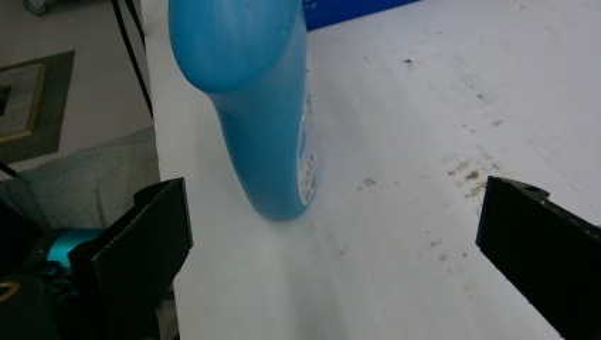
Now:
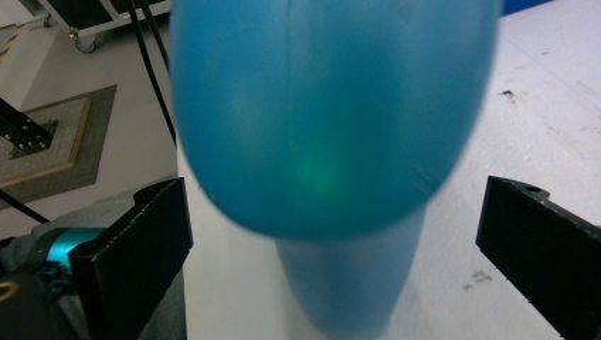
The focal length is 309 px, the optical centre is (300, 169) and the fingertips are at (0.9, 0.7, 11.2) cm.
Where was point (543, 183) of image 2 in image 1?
[419, 123]
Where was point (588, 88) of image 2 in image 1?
[462, 60]
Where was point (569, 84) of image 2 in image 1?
[450, 56]
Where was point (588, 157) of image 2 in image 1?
[451, 107]
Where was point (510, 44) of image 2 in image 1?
[417, 25]
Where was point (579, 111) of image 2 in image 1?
[452, 75]
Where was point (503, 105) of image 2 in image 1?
[404, 70]
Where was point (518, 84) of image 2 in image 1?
[416, 55]
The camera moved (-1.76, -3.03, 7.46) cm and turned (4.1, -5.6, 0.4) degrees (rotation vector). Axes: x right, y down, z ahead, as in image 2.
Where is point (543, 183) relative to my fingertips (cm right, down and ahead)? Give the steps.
In image 1: (419, 123)
Lens distortion: small
With the camera's turn undone = (419, 123) rotated by (-4.1, 5.6, -0.4) degrees = (454, 143)
Shift in x = 454 − 543 = -89 px
Pixels from centre = 454 − 300 = 154 px
Depth = (focal length × move right − pixels from centre × move ahead) ÷ shift = (309 × (-1.76) − 154 × 7.46) ÷ (-89) = (-543.84 − 1148.84) ÷ (-89) = -1692.68 ÷ (-89) = 19.0 cm
Right of the camera ≈ 15.1 cm
Down from the camera ≈ 0.9 cm
From the fingertips = (right, down, depth) − fingertips = (15.1, 0.9, 19.0) − (0.9, 0.7, 11.2) = (14.2, 0.2, 7.8) cm
Would closing now pinch that exact spot? no
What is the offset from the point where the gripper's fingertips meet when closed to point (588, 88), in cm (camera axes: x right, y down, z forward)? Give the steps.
In image 1: (462, 60)
Lens distortion: small
With the camera's turn undone = (462, 60) rotated by (-4.1, 5.6, -0.4) degrees = (498, 78)
Shift in x = 498 − 588 = -90 px
Pixels from centre = 498 − 300 = 198 px
Depth = (focal length × move right − pixels from centre × move ahead) ÷ shift = (309 × (-1.76) − 198 × 7.46) ÷ (-90) = (-543.84 − 1477.08) ÷ (-90) = -2020.92 ÷ (-90) = 22.5 cm
Right of the camera ≈ 21.2 cm
Down from the camera ≈ -5.9 cm
From the fingertips = (right, down, depth) − fingertips = (21.2, -5.9, 22.5) − (0.9, 0.7, 11.2) = (20.3, -6.6, 11.3) cm
Would closing now pinch that exact spot? no
